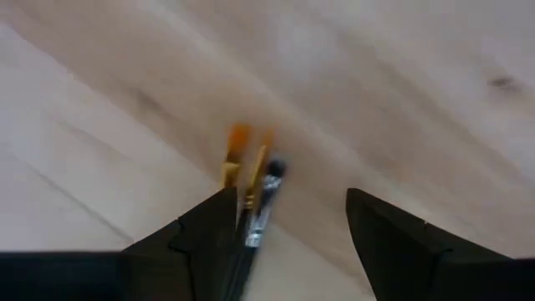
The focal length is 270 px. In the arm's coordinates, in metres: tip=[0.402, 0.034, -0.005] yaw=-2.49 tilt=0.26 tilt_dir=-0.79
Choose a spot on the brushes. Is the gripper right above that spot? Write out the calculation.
Brushes: pixel (254, 196)
Where the gripper would land: (292, 193)
Offset right in the image ~ -0.016 m
Offset up in the image ~ -0.001 m
Image right, in the arm's axes = (cos(yaw), sin(yaw)) = (cos(-2.49), sin(-2.49)) = (-0.795, -0.606)
Image up, in the arm's axes = (-sin(yaw), cos(yaw)) = (0.606, -0.795)
Move = offset right * image right + offset up * image up = -0.016 * (-0.795, -0.606) + (-0.001) * (0.606, -0.795) = (0.012, 0.010) m
Target = tip + move = (0.402, 0.034) + (0.012, 0.010) = (0.414, 0.044) m
Distance to move = sqrt(0.012**2 + 0.010**2) = 0.016 m
Lined up (within 0.02 m)? 0.016 < 0.02, so yes
